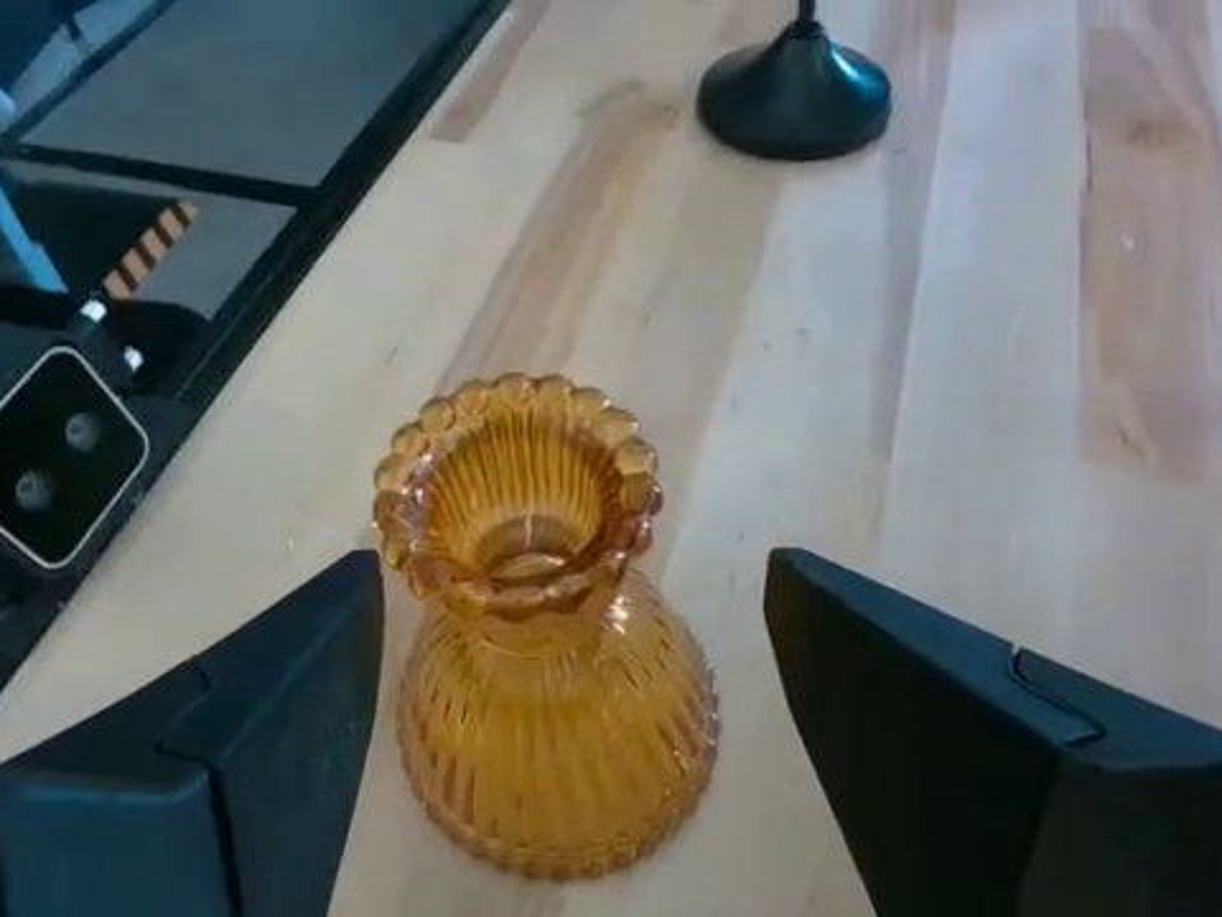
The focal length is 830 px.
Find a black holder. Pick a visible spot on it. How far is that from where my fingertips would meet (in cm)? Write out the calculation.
Where the fingertips would meet: at (597, 598), depth ≈ 10.9 cm
Black holder: at (793, 100), depth ≈ 28.6 cm
Ahead = object depth - fingertip depth = 28.6 - 10.9 = 17.7 cm
Right of the fingertips ≈ 8.5 cm
Down from the fingertips ≈ -14.2 cm
Straight-line distance = √(ahead² + right² + down²) = √(17.7² + 8.5² + (-14.2)²) = 24.2 cm
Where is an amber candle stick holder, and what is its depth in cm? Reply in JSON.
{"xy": [556, 717], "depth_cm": 14.7}
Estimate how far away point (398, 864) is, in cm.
16.7
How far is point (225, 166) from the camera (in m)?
1.783
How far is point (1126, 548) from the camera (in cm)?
19.1
